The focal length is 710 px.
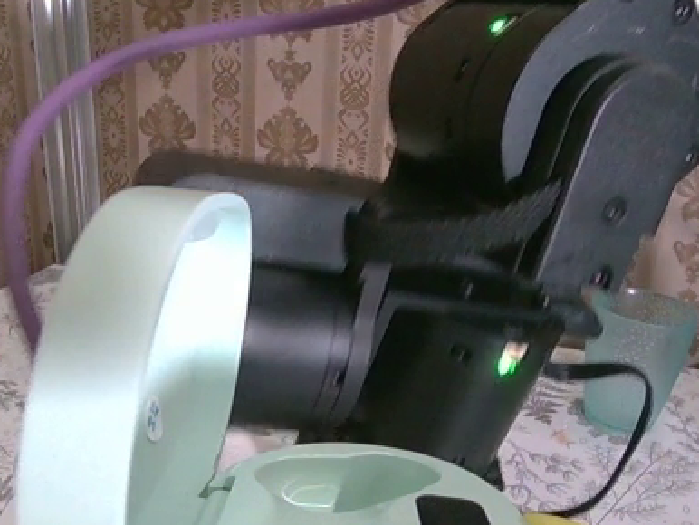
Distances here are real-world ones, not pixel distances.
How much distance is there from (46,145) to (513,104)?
74.2 centimetres

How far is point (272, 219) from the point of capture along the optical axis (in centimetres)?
16.8

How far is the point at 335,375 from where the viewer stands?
175 mm

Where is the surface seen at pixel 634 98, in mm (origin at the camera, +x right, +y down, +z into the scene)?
(64, -37, 160)

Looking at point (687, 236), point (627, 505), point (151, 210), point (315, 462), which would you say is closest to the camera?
point (151, 210)

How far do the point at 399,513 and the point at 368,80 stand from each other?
2.201 feet

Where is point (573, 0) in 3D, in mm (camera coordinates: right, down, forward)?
(52, -61, 168)

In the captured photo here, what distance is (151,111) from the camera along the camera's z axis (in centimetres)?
79.2

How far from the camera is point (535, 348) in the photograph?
0.623 feet

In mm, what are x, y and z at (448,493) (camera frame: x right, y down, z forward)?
(12, 28, 84)

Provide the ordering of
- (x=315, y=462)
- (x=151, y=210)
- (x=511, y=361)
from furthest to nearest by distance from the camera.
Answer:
(x=511, y=361)
(x=315, y=462)
(x=151, y=210)

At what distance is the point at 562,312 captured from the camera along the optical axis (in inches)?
7.43

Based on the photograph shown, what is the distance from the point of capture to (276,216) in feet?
0.552

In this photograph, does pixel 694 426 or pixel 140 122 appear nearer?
pixel 694 426

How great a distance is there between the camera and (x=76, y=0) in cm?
76.7

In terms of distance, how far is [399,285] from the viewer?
182 millimetres

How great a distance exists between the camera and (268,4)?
722 mm

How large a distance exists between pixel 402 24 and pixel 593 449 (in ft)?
1.405

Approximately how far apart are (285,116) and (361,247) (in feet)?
1.969

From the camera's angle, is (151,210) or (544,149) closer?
(151,210)

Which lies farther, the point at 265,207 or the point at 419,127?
the point at 419,127

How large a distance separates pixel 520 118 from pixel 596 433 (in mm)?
427

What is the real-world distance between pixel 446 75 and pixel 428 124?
0.54 inches
